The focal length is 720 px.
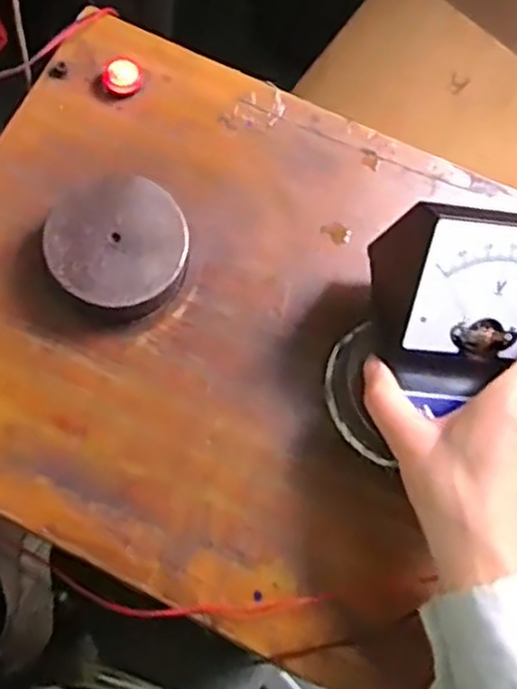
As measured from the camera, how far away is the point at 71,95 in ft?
1.657

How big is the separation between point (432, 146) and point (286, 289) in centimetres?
66.4

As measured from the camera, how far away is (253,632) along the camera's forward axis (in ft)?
1.448

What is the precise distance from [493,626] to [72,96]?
16.50 inches

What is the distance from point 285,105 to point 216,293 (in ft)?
0.534

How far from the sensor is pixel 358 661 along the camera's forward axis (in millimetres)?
446

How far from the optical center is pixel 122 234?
0.452m

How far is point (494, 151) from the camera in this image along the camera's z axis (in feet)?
3.426

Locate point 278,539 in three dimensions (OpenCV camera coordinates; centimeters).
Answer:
(0.9, 11.5, 45.7)

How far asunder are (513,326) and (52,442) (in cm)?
28.6

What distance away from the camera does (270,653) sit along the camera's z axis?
0.441 meters

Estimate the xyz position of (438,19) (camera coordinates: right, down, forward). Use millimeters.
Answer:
(257, -470, 1016)

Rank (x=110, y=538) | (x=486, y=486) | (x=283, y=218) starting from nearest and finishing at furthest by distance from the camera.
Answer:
(x=486, y=486), (x=110, y=538), (x=283, y=218)

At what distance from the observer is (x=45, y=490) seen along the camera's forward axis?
0.435 m

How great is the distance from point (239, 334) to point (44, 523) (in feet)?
0.559

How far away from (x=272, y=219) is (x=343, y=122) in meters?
0.103

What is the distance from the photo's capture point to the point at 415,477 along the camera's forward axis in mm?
398

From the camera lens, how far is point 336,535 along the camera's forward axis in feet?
1.504

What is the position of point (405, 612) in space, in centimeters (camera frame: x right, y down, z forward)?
(8.0, 14.8, 44.4)

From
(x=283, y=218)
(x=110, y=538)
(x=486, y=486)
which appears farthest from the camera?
(x=283, y=218)

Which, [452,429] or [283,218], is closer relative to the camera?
[452,429]

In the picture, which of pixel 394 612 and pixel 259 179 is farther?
pixel 259 179
